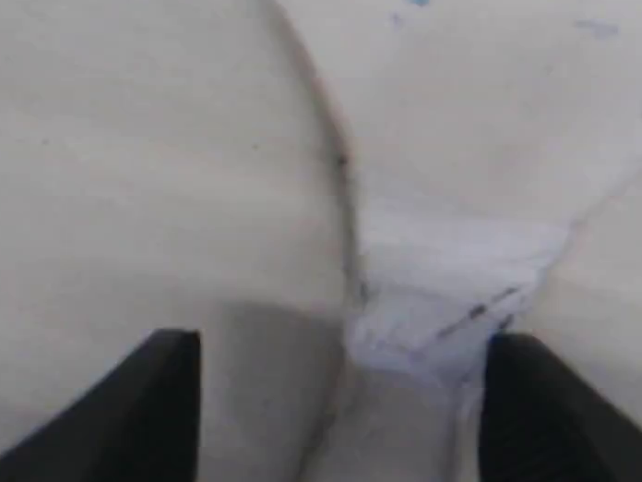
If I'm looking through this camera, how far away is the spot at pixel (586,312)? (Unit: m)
Roughly 0.134 m
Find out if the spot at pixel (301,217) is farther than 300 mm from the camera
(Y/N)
N
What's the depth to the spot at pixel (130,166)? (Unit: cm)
Roughly 13.2 cm
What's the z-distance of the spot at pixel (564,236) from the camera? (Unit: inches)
Roughly 5.1 in
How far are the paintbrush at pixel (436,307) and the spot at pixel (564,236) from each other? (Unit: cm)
Roughly 2.3 cm
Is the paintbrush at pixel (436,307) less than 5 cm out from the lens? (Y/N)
N
